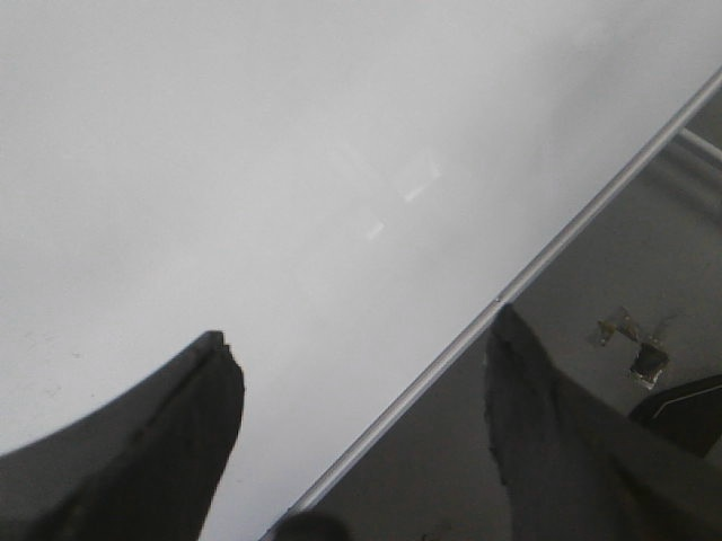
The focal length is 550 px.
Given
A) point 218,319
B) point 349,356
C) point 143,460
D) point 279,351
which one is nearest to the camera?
point 143,460

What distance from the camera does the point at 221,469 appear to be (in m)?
0.116

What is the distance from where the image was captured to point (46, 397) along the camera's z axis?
321 mm

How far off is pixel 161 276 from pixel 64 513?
0.919ft

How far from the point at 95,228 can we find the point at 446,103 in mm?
231

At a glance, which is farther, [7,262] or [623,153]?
[623,153]

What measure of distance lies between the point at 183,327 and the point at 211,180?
0.310 ft

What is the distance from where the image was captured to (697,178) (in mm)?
1117

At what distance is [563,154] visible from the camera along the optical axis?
450 mm

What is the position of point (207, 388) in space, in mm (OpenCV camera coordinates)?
(-28, 26, 101)

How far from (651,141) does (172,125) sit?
1.348 ft

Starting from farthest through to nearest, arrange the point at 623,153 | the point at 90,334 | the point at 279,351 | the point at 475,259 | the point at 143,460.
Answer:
the point at 623,153 > the point at 475,259 > the point at 279,351 > the point at 90,334 > the point at 143,460

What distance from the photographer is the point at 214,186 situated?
32.5 cm

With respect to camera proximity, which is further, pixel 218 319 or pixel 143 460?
pixel 218 319

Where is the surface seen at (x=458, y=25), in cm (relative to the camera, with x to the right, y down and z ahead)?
(6.2, -14.3, 35.9)

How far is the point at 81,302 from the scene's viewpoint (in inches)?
12.25

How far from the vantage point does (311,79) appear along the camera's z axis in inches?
12.93

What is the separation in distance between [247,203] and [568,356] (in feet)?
2.838

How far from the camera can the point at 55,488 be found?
6.5 centimetres

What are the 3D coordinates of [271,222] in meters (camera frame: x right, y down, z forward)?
(-0.057, -0.016, 0.350)

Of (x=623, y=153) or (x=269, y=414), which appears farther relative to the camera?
(x=623, y=153)

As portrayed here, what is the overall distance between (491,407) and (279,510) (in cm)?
37.0

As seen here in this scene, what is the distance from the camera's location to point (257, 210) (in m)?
0.342
